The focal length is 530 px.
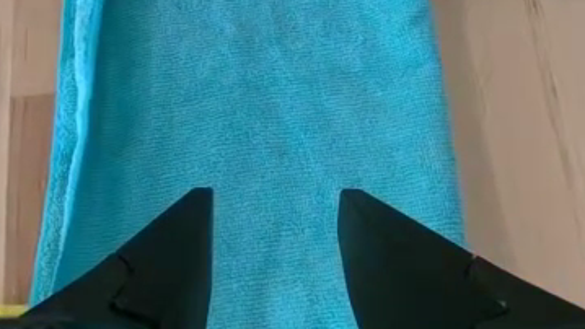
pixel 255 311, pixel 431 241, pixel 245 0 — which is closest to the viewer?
pixel 431 241

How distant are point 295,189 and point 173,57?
89 millimetres

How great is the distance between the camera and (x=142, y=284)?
6.5 centimetres

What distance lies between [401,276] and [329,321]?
6.44 inches

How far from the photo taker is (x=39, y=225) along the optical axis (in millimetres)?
248

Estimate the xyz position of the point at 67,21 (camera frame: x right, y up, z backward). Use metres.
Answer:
(-0.119, 0.075, -0.263)

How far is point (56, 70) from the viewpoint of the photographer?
261 millimetres

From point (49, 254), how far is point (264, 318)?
101 millimetres

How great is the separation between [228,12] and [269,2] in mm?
21

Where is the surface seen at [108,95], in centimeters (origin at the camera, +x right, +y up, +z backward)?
(-9.1, 3.4, -25.1)

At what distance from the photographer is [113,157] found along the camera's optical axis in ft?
0.81

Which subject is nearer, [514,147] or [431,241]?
[431,241]

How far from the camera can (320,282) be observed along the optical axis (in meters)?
0.24

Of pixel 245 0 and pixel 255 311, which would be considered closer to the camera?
pixel 255 311

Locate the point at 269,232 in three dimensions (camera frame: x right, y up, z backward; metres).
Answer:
(-0.011, -0.030, -0.242)

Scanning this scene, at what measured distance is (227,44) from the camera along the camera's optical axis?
0.26 metres

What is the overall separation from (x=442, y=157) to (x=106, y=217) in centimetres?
15.6

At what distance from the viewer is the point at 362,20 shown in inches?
10.22

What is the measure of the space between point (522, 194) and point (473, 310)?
0.656 feet

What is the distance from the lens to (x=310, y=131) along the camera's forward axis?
251mm

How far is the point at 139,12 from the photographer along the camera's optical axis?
0.854ft

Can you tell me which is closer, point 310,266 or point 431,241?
point 431,241

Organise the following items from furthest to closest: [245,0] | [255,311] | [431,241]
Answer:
[245,0], [255,311], [431,241]
